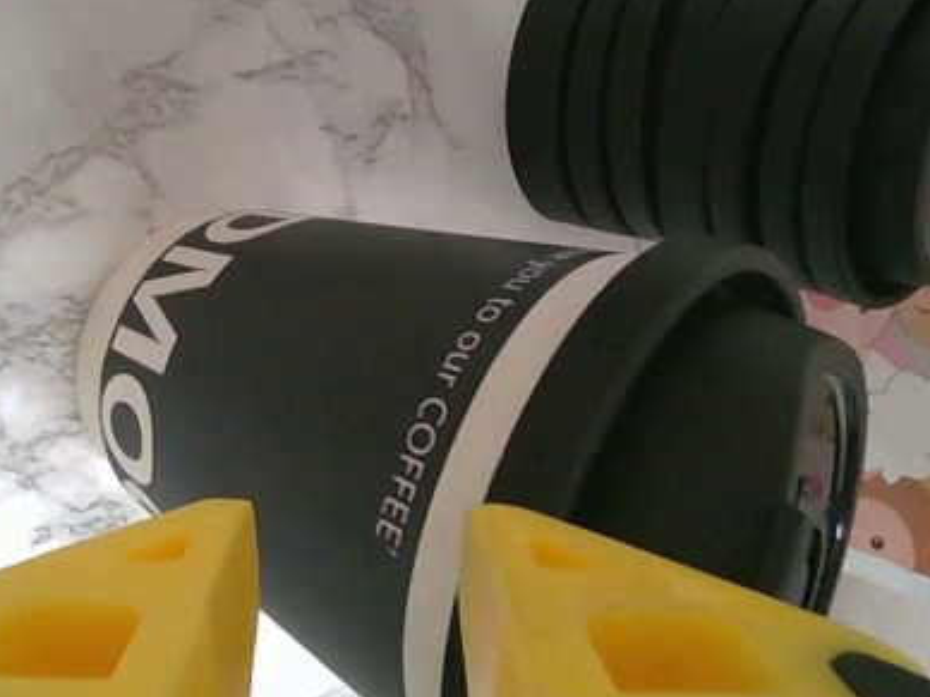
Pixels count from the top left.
- distance from camera to the cup @ (370,382) (cm): 12
